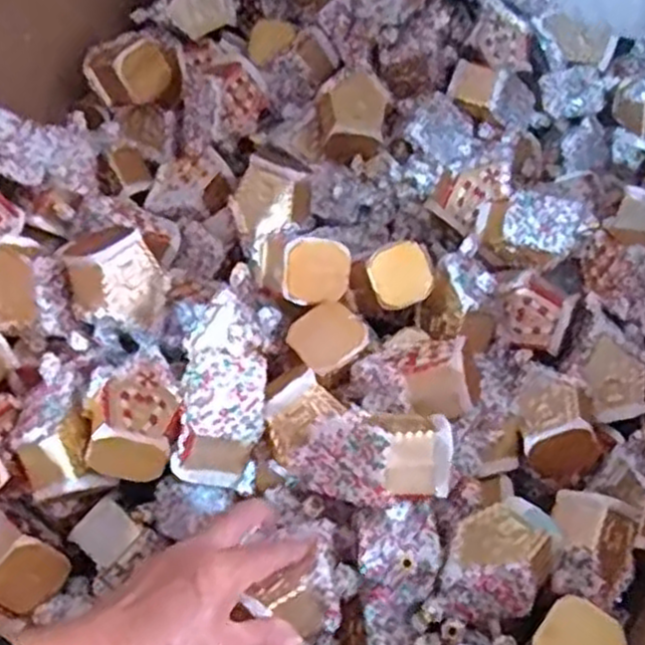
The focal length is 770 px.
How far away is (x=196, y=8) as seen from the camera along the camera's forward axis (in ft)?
2.665

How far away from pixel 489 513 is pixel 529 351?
0.586 ft

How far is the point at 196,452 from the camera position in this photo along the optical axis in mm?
485

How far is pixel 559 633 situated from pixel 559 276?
339mm

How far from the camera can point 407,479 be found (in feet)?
1.489

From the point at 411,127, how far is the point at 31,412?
420 millimetres

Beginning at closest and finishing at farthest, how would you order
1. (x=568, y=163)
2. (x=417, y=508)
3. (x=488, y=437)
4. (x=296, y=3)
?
(x=417, y=508) → (x=488, y=437) → (x=568, y=163) → (x=296, y=3)

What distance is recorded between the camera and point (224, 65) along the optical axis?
76.3 cm

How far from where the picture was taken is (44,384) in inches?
21.86

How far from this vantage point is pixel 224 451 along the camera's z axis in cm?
48.9

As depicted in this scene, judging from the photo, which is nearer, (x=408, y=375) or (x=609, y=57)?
(x=408, y=375)

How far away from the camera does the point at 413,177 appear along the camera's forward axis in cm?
75.3

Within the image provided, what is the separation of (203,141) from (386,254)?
0.781 feet

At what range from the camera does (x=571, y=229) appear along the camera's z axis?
62.5 cm

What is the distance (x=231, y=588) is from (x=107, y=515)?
0.664 feet

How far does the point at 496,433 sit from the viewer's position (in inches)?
21.10

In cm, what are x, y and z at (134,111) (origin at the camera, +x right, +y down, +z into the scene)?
(-18.2, -20.4, 77.1)

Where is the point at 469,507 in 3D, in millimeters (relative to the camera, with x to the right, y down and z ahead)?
(102, 128, 524)

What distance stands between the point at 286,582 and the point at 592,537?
0.710 ft

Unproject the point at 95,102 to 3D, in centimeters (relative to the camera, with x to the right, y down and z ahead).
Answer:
(-22.4, -21.7, 78.5)

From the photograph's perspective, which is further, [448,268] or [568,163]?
[568,163]

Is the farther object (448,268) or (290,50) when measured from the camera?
(290,50)

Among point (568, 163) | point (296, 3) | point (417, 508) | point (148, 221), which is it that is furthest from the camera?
point (296, 3)
